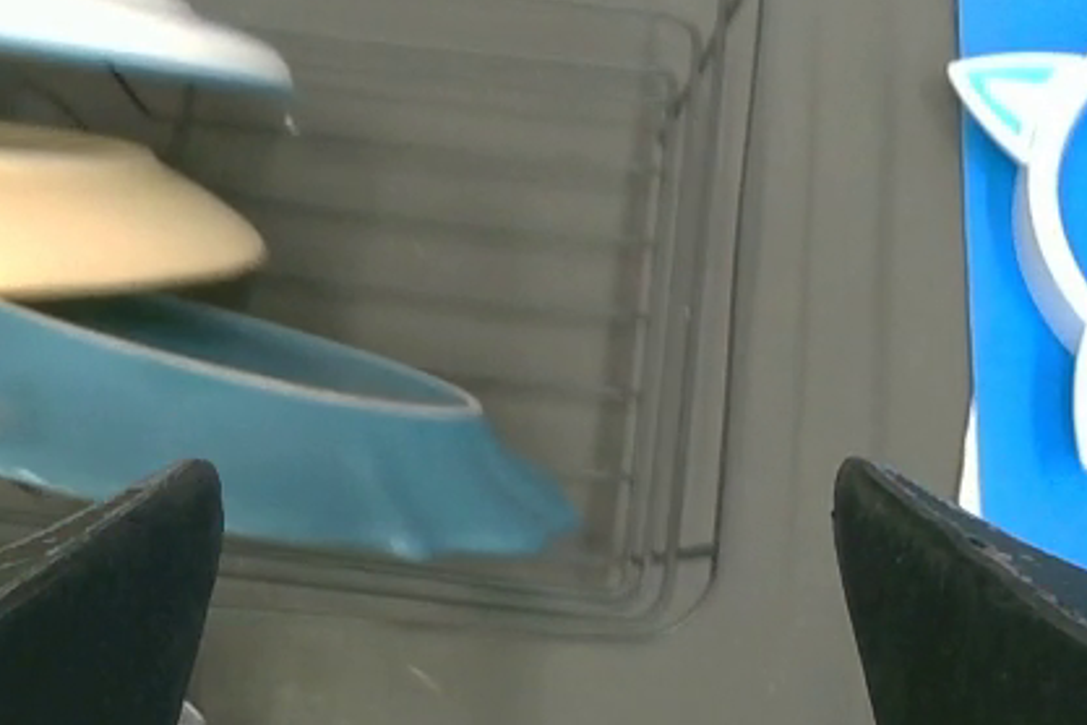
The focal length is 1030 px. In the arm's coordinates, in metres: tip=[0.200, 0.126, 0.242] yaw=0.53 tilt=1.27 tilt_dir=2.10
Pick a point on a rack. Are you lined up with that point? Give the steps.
Rack: pixel (514, 22)
Going straight down, the gripper lands at: (534, 649)
Gap right in the picture ~ -0.009 m
Gap up in the picture ~ 0.260 m
Picture right, in the arm's axes = (cos(yaw), sin(yaw)) = (cos(0.53), sin(0.53)) = (0.863, 0.506)
Picture up, in the arm's axes = (-sin(yaw), cos(yaw)) = (-0.506, 0.863)
Move = gap right * picture right + gap up * picture up = -0.009 * (0.863, 0.506) + 0.260 * (-0.506, 0.863) = (-0.139, 0.220) m
New position = tip + move = (0.200, 0.126) + (-0.139, 0.220) = (0.061, 0.346) m
Length of the move = sqrt((-0.139)**2 + 0.220**2) = 0.260 m
Lined up (within 0.02 m)? 0.260 >= 0.02, so no
